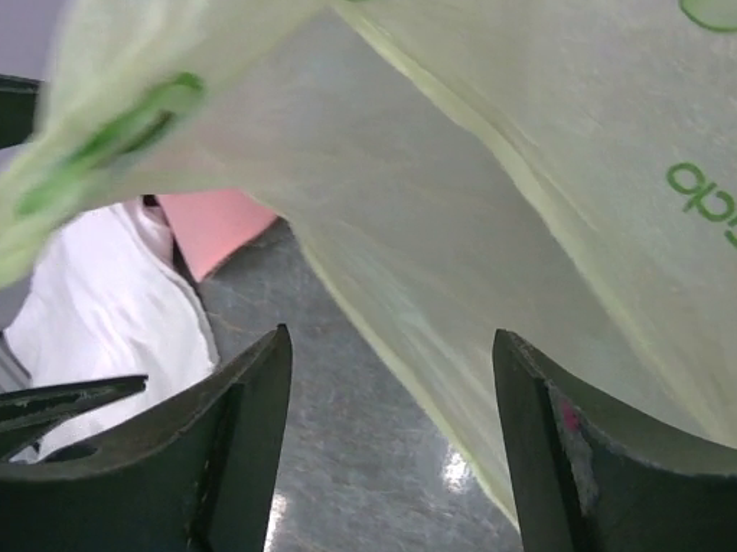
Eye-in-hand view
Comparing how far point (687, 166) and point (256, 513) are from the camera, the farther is point (687, 166).
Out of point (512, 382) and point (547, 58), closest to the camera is point (512, 382).
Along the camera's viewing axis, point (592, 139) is six inches out.
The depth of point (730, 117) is six inches.
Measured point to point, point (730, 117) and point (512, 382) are four inches apart.
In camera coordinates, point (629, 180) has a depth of six inches.
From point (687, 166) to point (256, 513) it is five inches.
